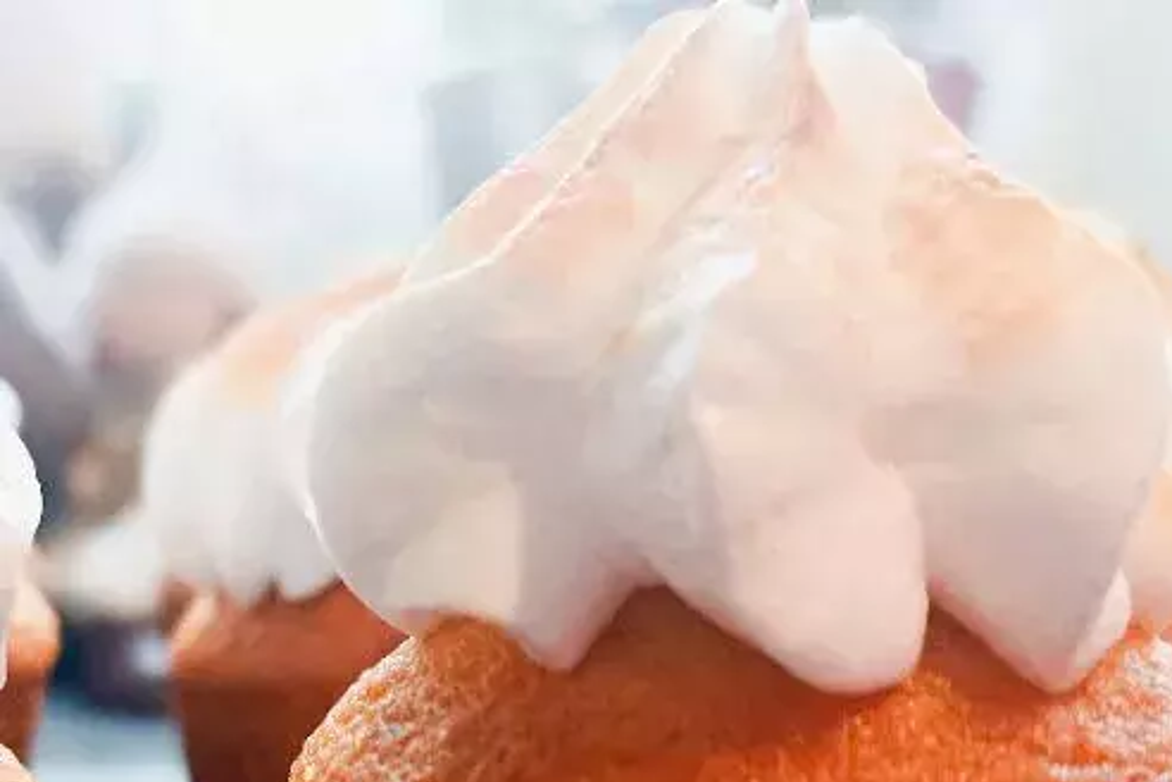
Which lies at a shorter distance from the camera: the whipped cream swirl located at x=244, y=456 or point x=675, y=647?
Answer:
Point x=675, y=647
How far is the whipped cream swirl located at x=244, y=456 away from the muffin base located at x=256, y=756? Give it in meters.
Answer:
~0.035 m
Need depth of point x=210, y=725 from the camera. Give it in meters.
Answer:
~0.374 m
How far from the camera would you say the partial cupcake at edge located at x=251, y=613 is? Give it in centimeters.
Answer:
~37.1 cm
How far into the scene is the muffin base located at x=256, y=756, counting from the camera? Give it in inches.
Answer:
~14.7 in
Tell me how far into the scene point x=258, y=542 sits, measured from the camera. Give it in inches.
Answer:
~14.4 in
